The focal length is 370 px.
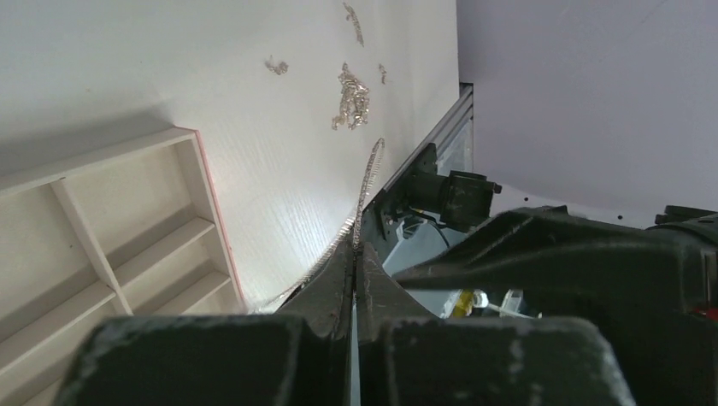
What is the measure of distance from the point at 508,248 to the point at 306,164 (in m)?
0.263

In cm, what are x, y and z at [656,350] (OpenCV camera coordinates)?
(11.6, 5.8, 14.2)

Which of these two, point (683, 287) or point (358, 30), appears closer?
point (683, 287)

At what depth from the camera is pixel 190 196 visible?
0.955ft

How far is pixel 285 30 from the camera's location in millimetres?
341

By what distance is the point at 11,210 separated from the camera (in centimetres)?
20.3

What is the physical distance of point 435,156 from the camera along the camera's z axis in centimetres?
67.8

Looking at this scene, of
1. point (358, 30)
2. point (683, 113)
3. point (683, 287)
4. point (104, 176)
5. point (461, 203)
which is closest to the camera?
point (683, 287)

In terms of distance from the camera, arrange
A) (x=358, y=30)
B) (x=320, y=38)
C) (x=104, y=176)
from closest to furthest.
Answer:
1. (x=104, y=176)
2. (x=320, y=38)
3. (x=358, y=30)

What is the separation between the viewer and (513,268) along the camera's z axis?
0.162 m

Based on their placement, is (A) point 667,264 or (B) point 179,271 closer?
(A) point 667,264

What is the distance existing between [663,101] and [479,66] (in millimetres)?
320

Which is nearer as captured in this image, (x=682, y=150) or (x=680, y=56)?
(x=680, y=56)

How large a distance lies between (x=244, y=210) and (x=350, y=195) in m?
0.174

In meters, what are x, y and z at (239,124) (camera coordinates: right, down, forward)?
(-0.105, -0.069, 0.322)

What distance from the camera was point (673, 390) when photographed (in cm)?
13.8

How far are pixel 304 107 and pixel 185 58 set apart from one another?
0.134 meters

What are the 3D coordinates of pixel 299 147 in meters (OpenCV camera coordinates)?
(-0.063, -0.059, 0.390)

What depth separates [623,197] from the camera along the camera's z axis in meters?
0.759

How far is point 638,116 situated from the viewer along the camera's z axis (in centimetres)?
65.1

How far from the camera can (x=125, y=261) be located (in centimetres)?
26.0

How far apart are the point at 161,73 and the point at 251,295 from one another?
22.4cm

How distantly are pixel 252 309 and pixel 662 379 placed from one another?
0.337 meters
